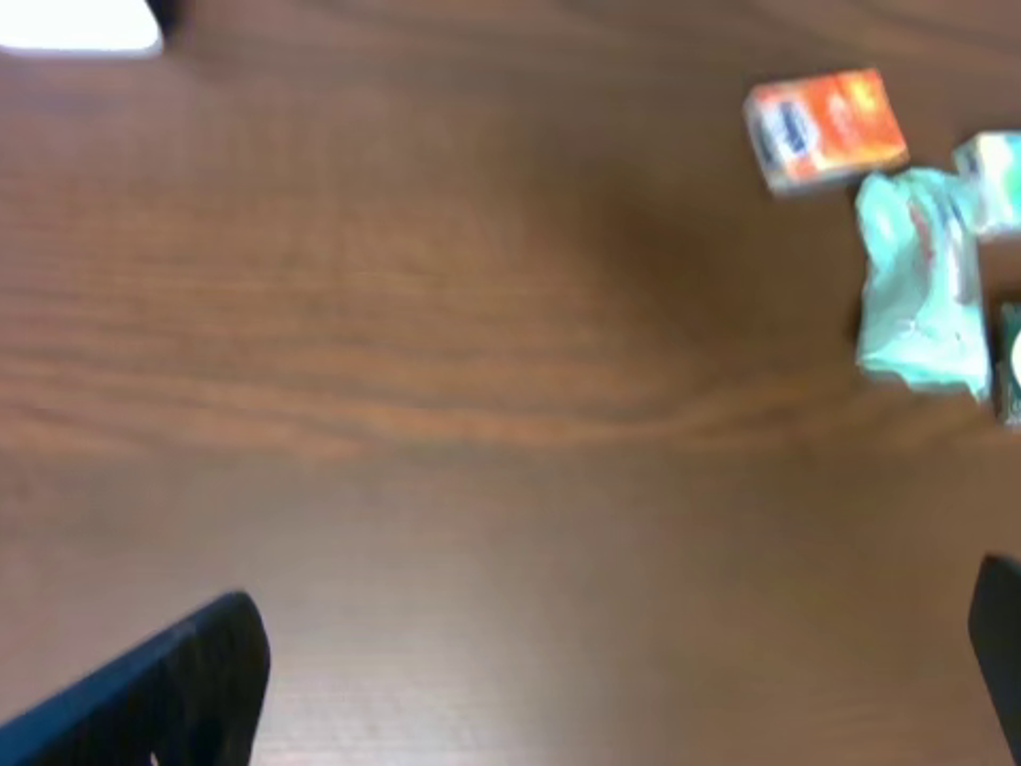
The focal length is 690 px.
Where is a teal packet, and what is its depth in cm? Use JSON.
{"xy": [924, 330], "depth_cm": 34.8}
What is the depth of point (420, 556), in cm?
33.1
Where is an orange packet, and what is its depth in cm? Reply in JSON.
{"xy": [819, 120], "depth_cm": 36.8}
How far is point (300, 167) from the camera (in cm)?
35.3
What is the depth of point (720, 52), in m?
0.395
